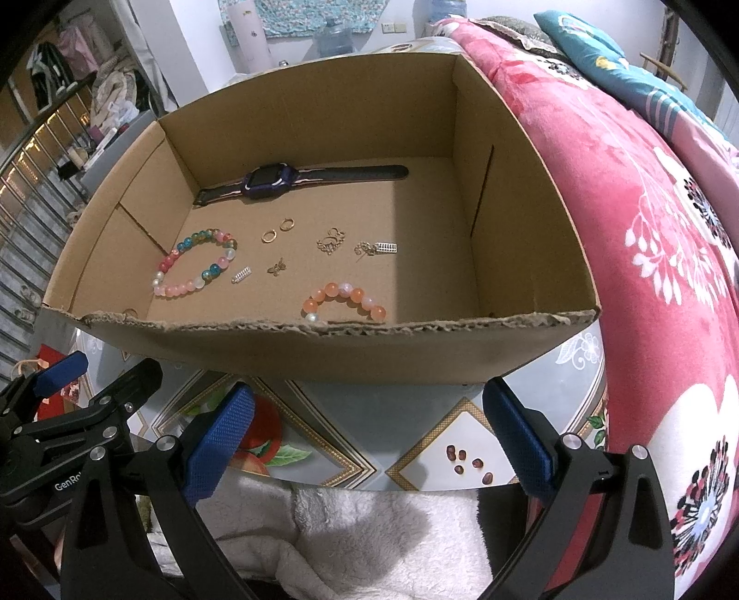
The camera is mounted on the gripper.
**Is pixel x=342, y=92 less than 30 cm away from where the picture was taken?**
Yes

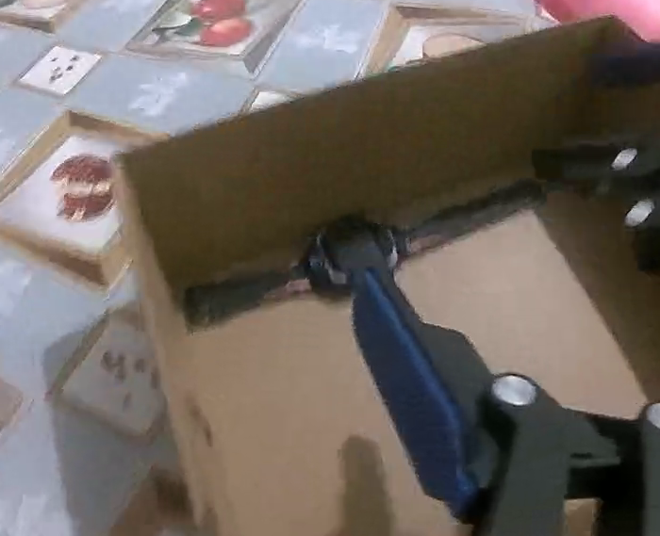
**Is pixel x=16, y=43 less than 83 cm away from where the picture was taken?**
Yes

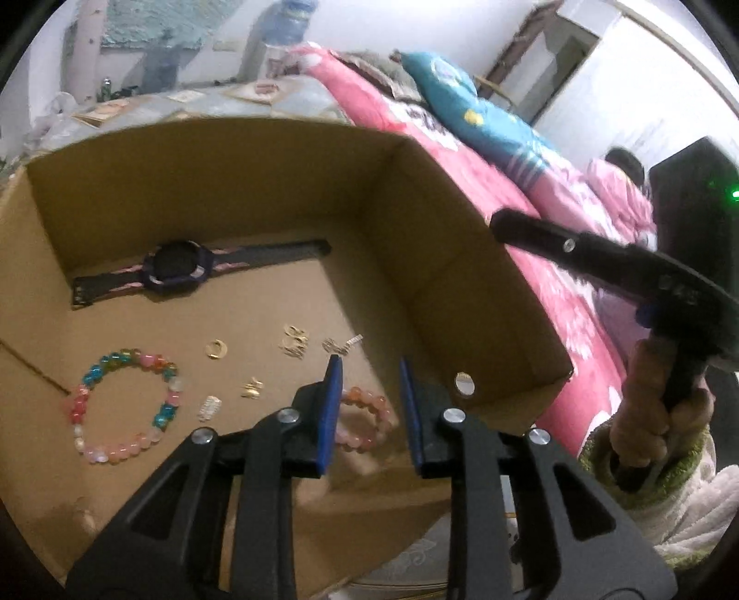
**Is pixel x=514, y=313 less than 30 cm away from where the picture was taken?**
Yes

